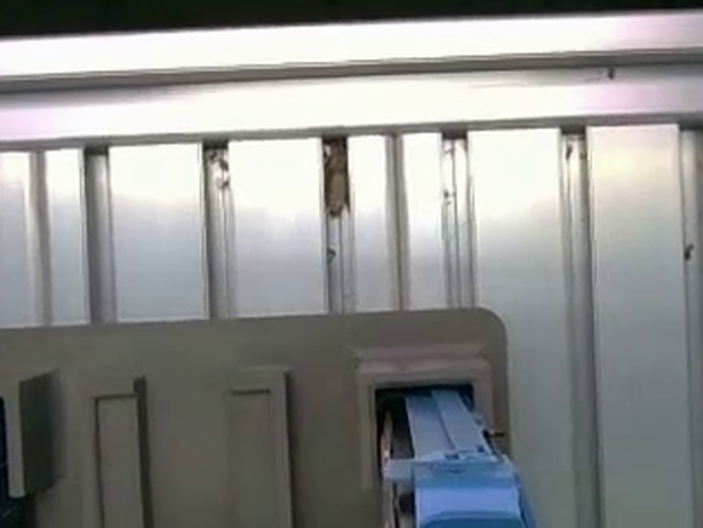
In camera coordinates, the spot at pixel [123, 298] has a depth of 0.299 meters.
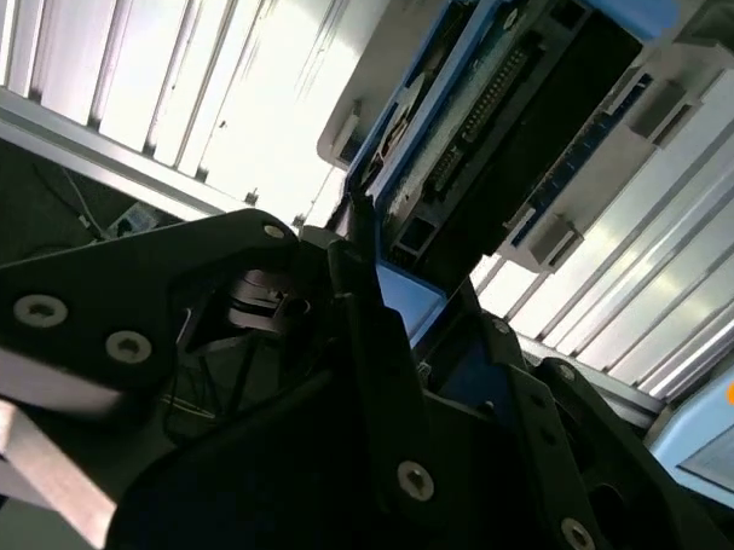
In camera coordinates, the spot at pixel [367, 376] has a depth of 0.077 meters.
